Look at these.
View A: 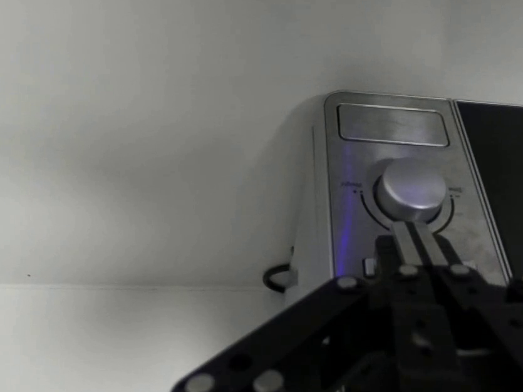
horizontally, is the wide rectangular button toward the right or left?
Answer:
right
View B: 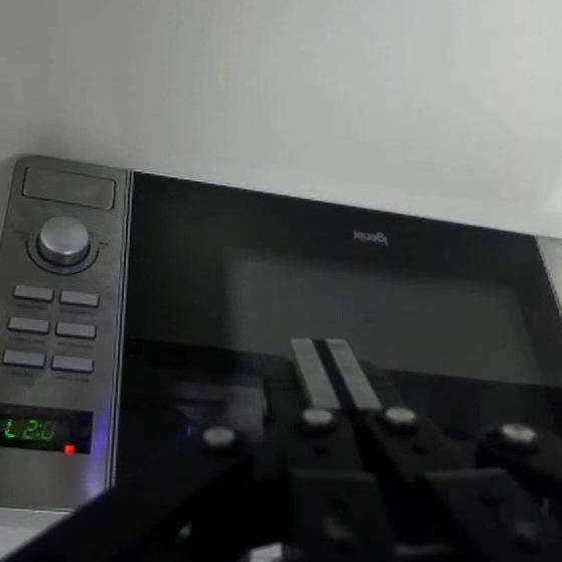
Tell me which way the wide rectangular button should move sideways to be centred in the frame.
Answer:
right
